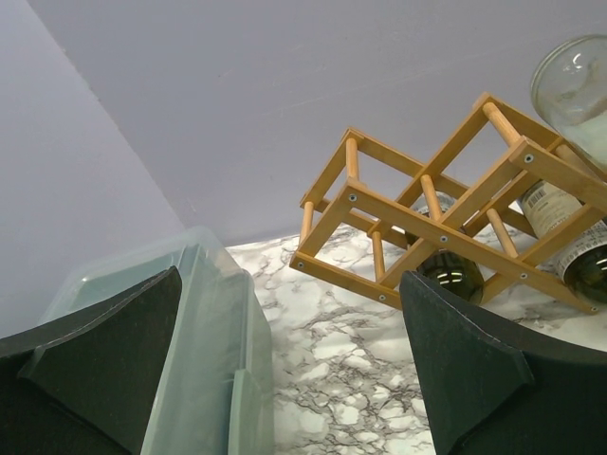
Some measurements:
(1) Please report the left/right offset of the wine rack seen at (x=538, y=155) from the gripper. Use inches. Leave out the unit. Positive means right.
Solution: +7.8
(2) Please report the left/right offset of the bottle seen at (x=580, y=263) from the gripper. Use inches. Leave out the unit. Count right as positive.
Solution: +10.9
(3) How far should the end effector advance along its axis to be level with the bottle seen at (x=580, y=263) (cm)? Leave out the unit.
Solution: 12.8
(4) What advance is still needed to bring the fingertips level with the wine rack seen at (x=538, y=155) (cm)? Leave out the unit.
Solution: 16.2
